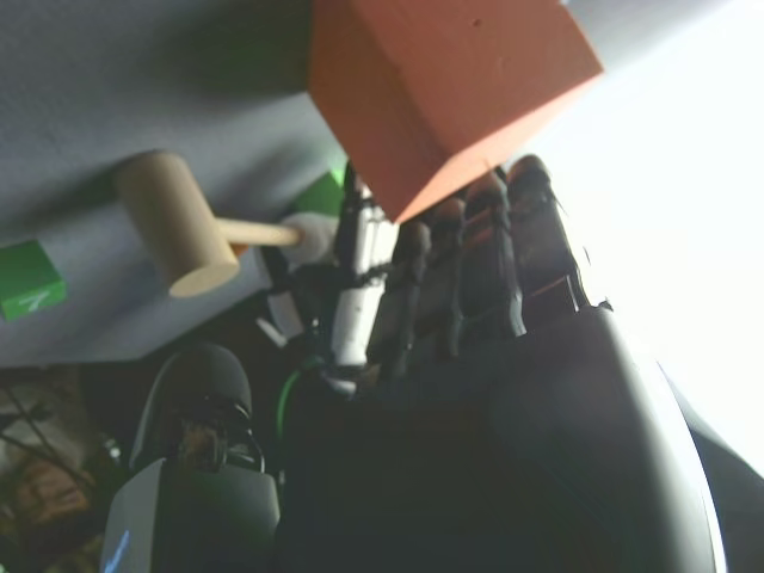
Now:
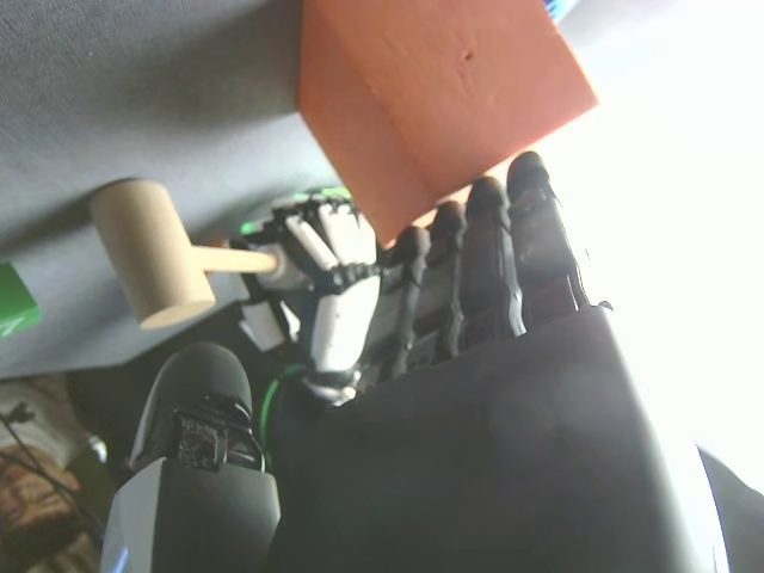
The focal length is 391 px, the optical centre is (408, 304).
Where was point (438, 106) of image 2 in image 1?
[447, 71]
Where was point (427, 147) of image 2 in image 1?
[437, 109]
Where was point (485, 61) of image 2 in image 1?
[492, 28]
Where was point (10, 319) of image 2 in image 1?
[35, 293]
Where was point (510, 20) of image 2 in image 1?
out of view
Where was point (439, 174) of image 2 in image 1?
[449, 136]
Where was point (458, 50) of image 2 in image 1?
[467, 17]
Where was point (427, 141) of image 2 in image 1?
[437, 104]
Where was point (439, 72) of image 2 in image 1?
[447, 38]
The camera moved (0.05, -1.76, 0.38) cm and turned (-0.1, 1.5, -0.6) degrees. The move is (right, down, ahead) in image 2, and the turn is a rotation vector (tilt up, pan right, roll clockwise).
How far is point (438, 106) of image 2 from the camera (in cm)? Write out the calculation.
Same point in image 1: (447, 71)
Lens distortion: small
Corrected for the turn = (447, 71) rotated by (0.1, -1.5, 0.6) degrees = (439, 71)
Disparity in y = 71 - 106 = -35 px
Pixels from centre = 71 - 304 = -233 px
Depth = (focal length * move down - pixels from centre * move ahead) / disparity = (391 * (-1.76) - (-233) * 0.38) / (-35) = (-688.16 - (-88.54)) / (-35) = -599.62 / (-35) = 17.1 cm
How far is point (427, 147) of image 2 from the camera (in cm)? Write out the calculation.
Same point in image 1: (437, 109)
Lens distortion: small
Corrected for the turn = (437, 109) rotated by (0.1, -1.5, 0.6) degrees = (429, 109)
Disparity in y = 109 - 147 = -38 px
Pixels from centre = 109 - 304 = -195 px
Depth = (focal length * move down - pixels from centre * move ahead) / disparity = (391 * (-1.76) - (-195) * 0.38) / (-38) = (-688.16 - (-74.1)) / (-38) = -614.06 / (-38) = 16.2 cm
